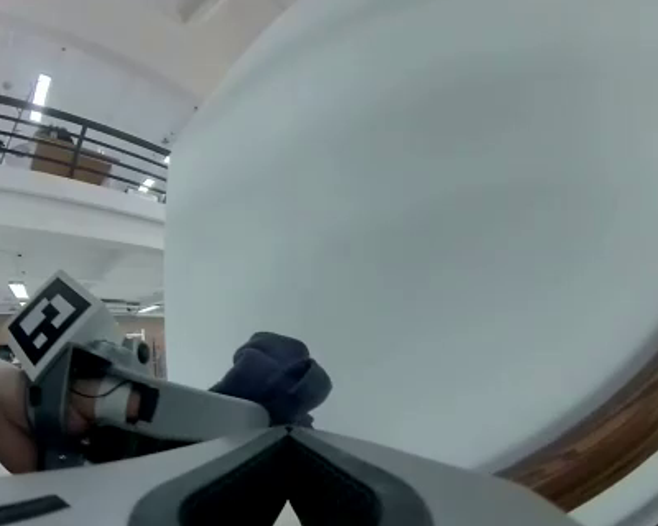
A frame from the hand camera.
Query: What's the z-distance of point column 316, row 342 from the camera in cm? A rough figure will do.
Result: 35 cm.
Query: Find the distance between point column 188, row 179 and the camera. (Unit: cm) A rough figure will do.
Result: 61 cm.
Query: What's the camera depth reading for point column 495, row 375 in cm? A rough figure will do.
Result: 24 cm.
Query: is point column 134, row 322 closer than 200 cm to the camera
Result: Nope.
